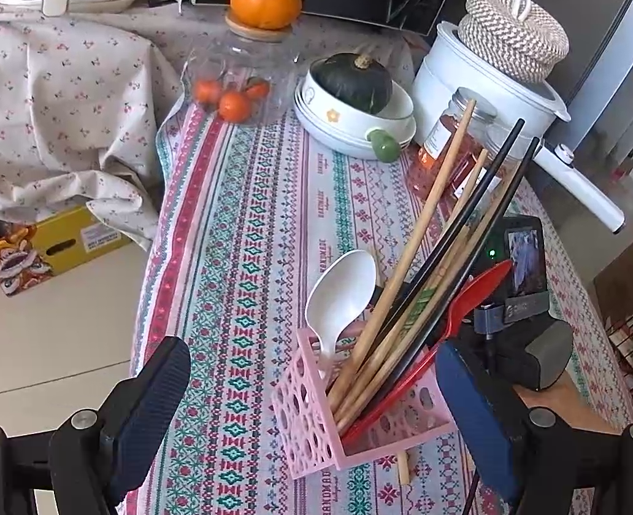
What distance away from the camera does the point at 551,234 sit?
55.2 centimetres

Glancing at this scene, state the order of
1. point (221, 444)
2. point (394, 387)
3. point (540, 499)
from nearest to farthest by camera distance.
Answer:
point (540, 499) < point (394, 387) < point (221, 444)

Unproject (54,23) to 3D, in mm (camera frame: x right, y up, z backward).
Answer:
(-334, 292, -320)

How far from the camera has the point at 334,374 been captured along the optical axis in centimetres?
20.8

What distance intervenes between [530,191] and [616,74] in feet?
0.987

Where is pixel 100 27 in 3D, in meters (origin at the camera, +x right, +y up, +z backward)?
(-0.280, 0.294, -0.361)

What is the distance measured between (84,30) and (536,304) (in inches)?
22.25

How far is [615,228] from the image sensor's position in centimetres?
48.5

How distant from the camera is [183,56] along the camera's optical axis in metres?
0.459

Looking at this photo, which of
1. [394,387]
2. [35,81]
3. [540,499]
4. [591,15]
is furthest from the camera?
[591,15]

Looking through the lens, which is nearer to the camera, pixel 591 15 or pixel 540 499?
pixel 540 499

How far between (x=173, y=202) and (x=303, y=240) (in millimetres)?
135

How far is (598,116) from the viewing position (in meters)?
0.533

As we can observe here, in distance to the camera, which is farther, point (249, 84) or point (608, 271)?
point (608, 271)

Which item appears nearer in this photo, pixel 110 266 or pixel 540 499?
pixel 540 499

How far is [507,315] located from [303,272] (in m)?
0.188

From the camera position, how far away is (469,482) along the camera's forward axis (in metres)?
0.260

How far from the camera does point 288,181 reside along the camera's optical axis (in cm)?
41.7

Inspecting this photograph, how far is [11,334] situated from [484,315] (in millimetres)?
671

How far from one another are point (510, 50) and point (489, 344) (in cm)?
37.2

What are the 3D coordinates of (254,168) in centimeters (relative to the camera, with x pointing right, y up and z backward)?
(-7.0, 10.0, -41.2)

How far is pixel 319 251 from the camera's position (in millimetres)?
368

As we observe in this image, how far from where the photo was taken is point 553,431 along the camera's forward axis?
6.6cm
